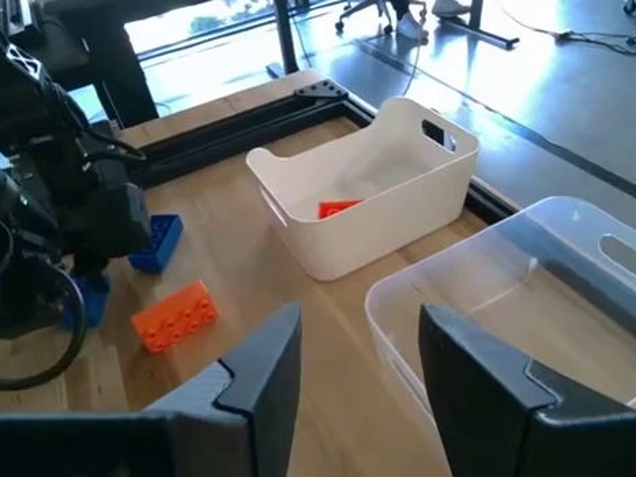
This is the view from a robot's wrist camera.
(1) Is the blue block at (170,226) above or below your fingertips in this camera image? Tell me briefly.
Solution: In the camera image, the blue block at (170,226) is above the fingertips.
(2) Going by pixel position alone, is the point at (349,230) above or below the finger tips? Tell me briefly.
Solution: In the picture, the point at (349,230) is above the finger tips.
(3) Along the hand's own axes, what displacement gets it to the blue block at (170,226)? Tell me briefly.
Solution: It's 0.171m left, 0.087m down and 0.344m forward in the gripper's frame.
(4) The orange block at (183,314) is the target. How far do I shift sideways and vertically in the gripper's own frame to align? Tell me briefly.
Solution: It's 0.129m left and 0.128m down.
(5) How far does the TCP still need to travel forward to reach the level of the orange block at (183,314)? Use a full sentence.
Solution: The forward distance from the fingertips along the gripper's pointing direction to the orange block at (183,314) is 0.232m.
